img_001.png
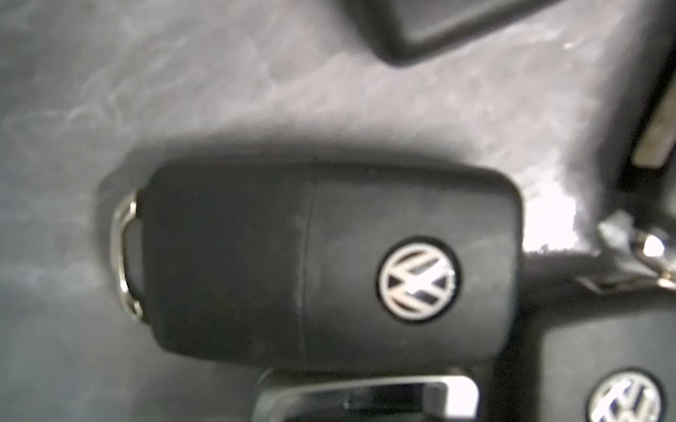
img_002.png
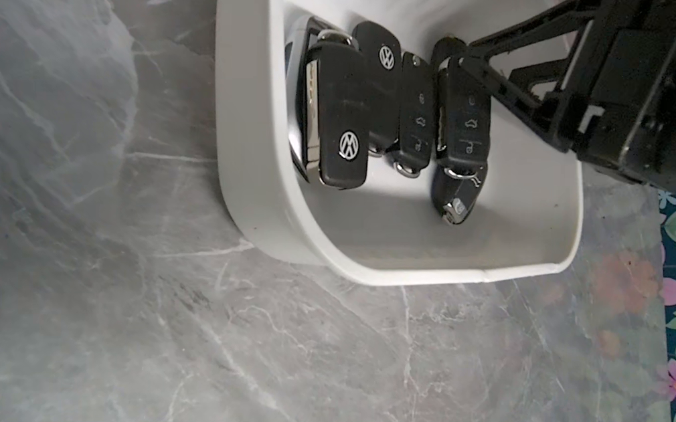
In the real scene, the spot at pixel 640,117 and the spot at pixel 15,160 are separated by 21.8 cm, point to point.
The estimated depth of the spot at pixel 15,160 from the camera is 14.4 cm.
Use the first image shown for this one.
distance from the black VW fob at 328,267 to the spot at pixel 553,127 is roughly 5.0 cm
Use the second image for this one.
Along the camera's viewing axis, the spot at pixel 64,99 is 15.7 cm out.
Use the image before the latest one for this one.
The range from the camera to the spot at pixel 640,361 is 7.9 cm.
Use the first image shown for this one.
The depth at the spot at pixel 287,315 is 7.1 cm.
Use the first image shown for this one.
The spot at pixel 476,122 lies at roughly 8.6 cm from the camera.
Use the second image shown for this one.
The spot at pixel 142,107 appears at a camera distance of 17.7 cm.
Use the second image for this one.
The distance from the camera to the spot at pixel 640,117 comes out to 17.0 cm.
